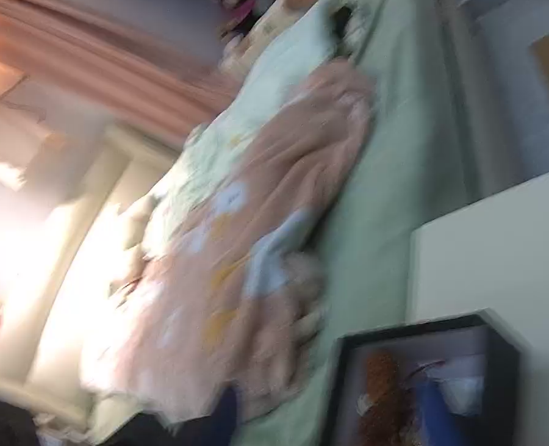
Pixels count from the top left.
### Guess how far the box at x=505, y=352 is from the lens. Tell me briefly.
Maybe 15.4 centimeters.

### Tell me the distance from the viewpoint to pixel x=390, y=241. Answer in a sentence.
I'd estimate 34.7 centimeters.

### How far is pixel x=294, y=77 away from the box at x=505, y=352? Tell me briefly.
73.3 centimeters

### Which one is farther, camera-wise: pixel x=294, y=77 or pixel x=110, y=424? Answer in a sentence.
Pixel x=110, y=424 is deeper.

